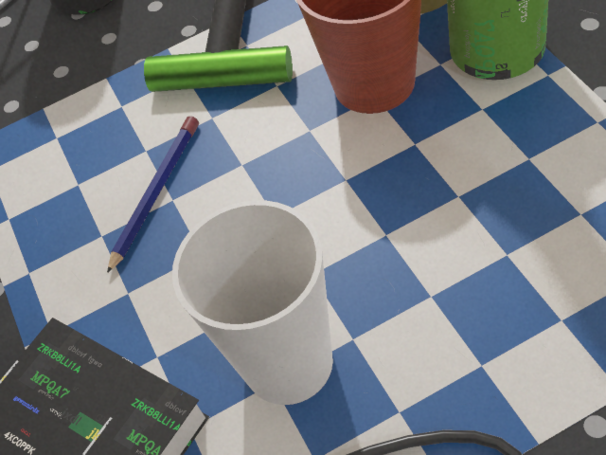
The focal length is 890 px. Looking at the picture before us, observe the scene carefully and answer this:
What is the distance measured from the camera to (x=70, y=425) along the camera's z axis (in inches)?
20.12

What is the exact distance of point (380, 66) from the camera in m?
0.596

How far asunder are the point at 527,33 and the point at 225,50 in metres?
0.222

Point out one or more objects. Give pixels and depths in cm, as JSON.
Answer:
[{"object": "cup", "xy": [255, 284], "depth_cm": 51.5}, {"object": "pencil", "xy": [152, 191], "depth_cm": 62.3}, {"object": "hammer", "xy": [220, 58], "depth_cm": 66.5}]

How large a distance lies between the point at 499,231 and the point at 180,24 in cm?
33.3

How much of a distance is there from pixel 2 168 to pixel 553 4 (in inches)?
17.20

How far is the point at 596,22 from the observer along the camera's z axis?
2.152 ft

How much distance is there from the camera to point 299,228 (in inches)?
18.26

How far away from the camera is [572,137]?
59.8 cm

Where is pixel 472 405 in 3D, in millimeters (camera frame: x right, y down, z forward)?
(96, 100, 501)

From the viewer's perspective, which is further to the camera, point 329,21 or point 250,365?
point 329,21

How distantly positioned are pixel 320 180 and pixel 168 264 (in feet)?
0.391

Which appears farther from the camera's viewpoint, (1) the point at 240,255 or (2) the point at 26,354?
(2) the point at 26,354

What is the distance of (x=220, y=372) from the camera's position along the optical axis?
54.2 centimetres

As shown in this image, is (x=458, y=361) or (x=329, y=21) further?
(x=329, y=21)

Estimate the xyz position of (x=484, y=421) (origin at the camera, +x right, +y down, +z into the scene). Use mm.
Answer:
(101, 108, 495)

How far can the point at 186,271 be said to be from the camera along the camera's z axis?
1.514 feet

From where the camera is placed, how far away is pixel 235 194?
621 mm
